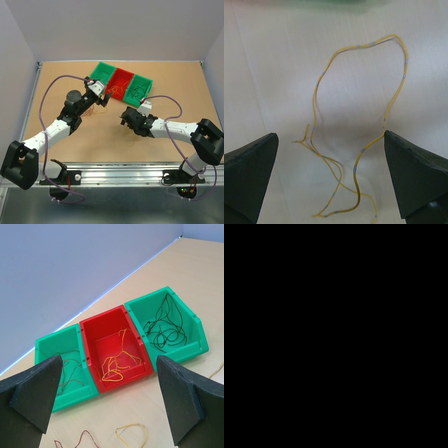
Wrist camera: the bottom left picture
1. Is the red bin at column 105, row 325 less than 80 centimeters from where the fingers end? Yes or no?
yes
